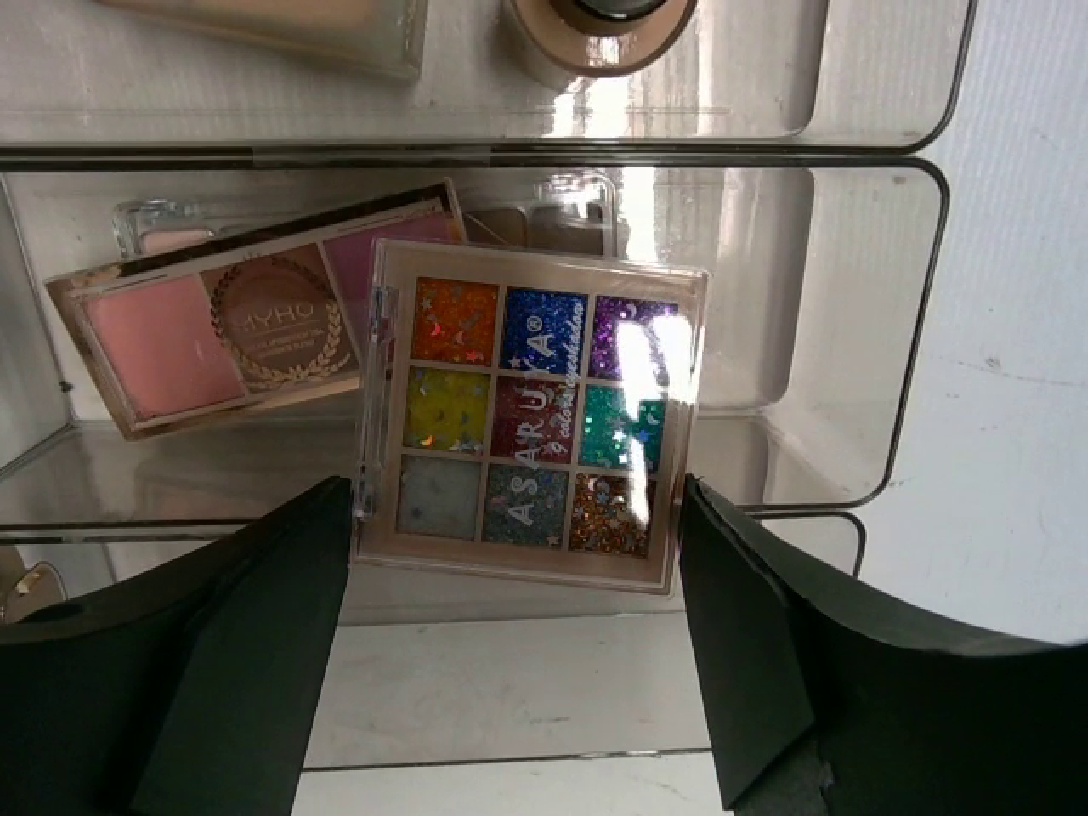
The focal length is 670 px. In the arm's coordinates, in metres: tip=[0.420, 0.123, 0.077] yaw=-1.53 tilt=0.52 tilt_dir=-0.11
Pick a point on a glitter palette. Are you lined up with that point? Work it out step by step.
Glitter palette: pixel (531, 417)
Going straight down, the gripper lands at: (516, 492)
Offset right in the image ~ 0.003 m
Offset up in the image ~ 0.019 m
Image right, in the arm's axes = (cos(yaw), sin(yaw)) = (cos(-1.53), sin(-1.53)) = (0.041, -0.999)
Image up, in the arm's axes = (-sin(yaw), cos(yaw)) = (0.999, 0.041)
Move = offset right * image right + offset up * image up = 0.003 * (0.041, -0.999) + 0.019 * (0.999, 0.041) = (0.019, -0.002) m
Target = tip + move = (0.420, 0.123) + (0.019, -0.002) = (0.439, 0.121) m
Distance to move = sqrt(0.019**2 + (-0.002)**2) = 0.019 m
Lined up (within 0.02 m)? 0.019 < 0.02, so yes
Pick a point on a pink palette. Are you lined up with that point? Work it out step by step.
Pink palette: pixel (204, 332)
Going straight down, the gripper lands at: (516, 492)
Offset right in the image ~ -0.080 m
Offset up in the image ~ 0.027 m
Image right, in the arm's axes = (cos(yaw), sin(yaw)) = (cos(-1.53), sin(-1.53)) = (0.041, -0.999)
Image up, in the arm's axes = (-sin(yaw), cos(yaw)) = (0.999, 0.041)
Move = offset right * image right + offset up * image up = -0.080 * (0.041, -0.999) + 0.027 * (0.999, 0.041) = (0.024, 0.081) m
Target = tip + move = (0.420, 0.123) + (0.024, 0.081) = (0.444, 0.204) m
Distance to move = sqrt(0.024**2 + 0.081**2) = 0.084 m
Lined up (within 0.02 m)? 0.084 >= 0.02, so no
